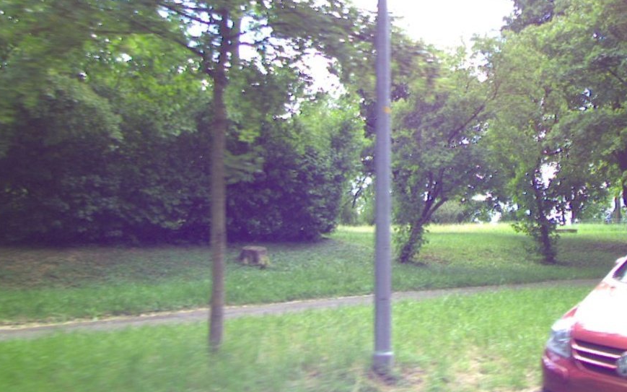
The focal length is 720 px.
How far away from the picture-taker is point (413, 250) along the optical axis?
17.6 metres

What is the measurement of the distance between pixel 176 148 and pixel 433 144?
5.83 meters

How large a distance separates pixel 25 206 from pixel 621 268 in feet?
39.0

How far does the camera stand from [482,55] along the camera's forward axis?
16.2 meters

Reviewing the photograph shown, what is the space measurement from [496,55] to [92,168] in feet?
29.2

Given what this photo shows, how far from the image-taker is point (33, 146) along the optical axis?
45.0ft

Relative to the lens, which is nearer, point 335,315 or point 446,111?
point 335,315

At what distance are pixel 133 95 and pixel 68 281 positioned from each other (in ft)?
15.0

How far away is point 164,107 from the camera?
48.3 ft

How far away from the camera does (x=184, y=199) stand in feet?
51.3

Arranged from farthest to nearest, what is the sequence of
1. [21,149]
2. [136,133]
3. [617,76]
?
[136,133] → [21,149] → [617,76]

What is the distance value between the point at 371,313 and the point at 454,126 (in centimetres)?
978

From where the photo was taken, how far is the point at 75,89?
1188cm

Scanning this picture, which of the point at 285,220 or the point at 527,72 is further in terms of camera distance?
the point at 285,220

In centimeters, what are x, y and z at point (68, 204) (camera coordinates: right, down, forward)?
(-462, 16, 1398)

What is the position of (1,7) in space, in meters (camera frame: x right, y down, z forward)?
(-2.26, -1.32, 5.42)

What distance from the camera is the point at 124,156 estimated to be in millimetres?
15260

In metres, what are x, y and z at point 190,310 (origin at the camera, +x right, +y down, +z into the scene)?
(-1.82, 1.66, 10.88)

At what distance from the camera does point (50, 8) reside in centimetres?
503

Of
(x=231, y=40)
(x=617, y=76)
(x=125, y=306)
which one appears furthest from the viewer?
(x=617, y=76)

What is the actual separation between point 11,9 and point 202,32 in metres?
1.69

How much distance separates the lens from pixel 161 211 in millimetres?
15510

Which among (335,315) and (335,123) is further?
(335,123)
